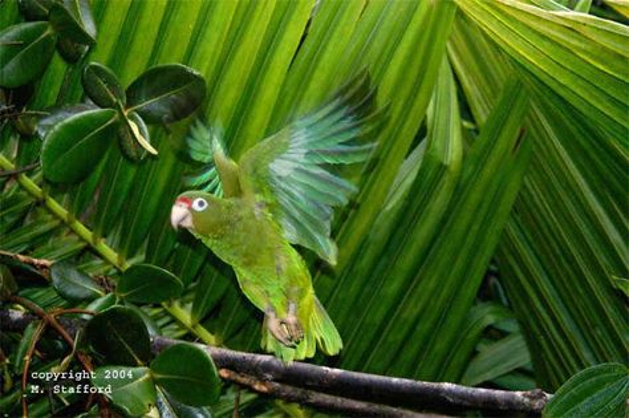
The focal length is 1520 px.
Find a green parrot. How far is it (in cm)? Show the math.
Pixel: (280, 214)
Endpoints: (262, 347), (347, 84)
Size in the image = sqrt((347 - 262)^2 + (347 - 84)^2) = 276 px
Real size ≈ 32.7 cm
Depth = focal length * real size / size in the image = 1520 * 32.7 / 276 = 180.1 cm
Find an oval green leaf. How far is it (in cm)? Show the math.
Pixel: (166, 93)
Endpoints: (128, 102), (205, 84)
Size in the image = sqrt((205 - 128)^2 + (102 - 84)^2) = 79 px
Real size ≈ 10.3 cm
Depth = focal length * real size / size in the image = 1520 * 10.3 / 79 = 198.2 cm
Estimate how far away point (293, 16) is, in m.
2.132
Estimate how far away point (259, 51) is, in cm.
215.0
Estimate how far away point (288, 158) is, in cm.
179.8
